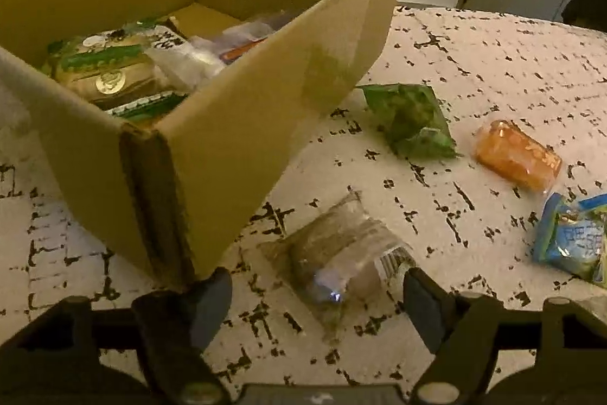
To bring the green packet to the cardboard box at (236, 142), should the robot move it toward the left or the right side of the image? Left.
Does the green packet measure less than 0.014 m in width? No.
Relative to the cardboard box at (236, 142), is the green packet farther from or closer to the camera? Farther.
